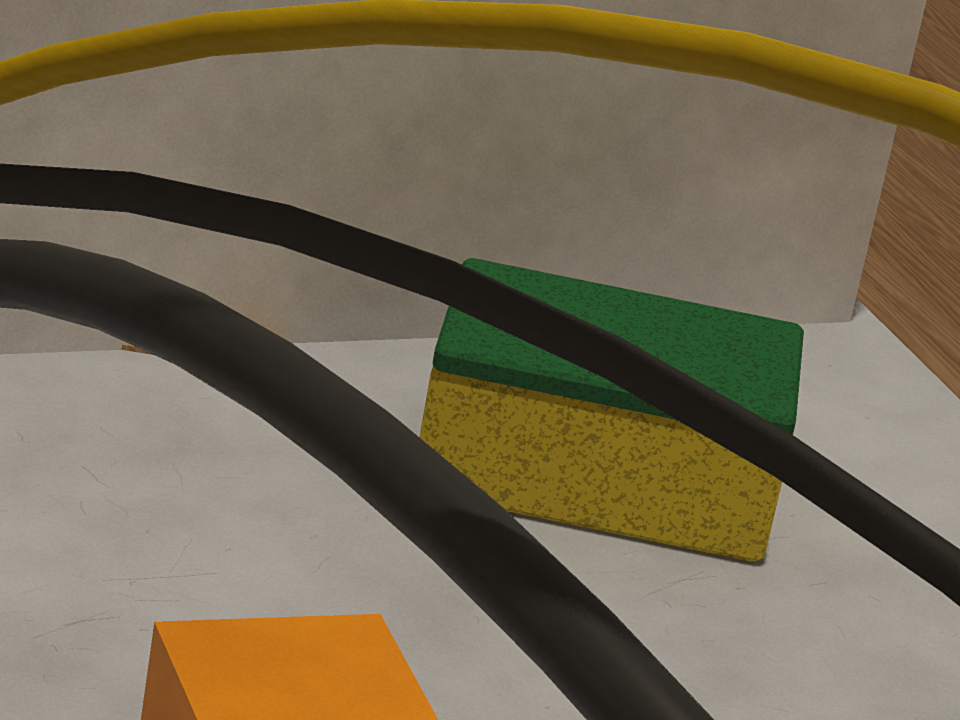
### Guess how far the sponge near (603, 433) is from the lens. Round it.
Approx. 80 cm

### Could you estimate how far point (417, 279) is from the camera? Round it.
Approx. 46 cm

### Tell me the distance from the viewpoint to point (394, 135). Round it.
Approx. 86 cm

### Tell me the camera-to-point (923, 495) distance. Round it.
Approx. 86 cm

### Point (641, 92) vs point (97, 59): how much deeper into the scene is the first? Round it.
Approx. 40 cm

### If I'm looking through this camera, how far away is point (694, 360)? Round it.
Approx. 82 cm

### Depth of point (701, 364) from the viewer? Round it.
Approx. 82 cm

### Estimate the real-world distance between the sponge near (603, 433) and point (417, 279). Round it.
Approx. 35 cm

